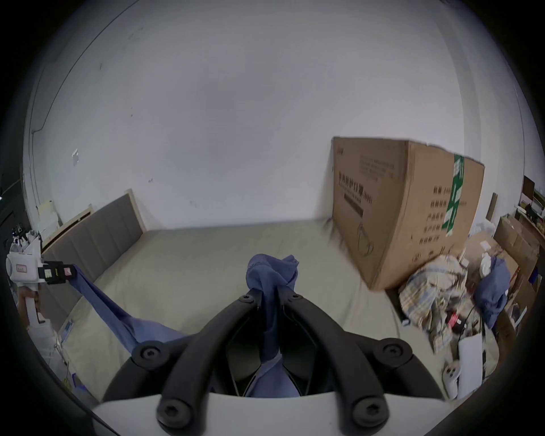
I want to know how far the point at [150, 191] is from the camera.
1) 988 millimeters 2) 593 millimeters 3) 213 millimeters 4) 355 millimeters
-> 1
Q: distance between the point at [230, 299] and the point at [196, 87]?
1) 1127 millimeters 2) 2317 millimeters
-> 1
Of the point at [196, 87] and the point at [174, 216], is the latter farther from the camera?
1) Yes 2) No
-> 1
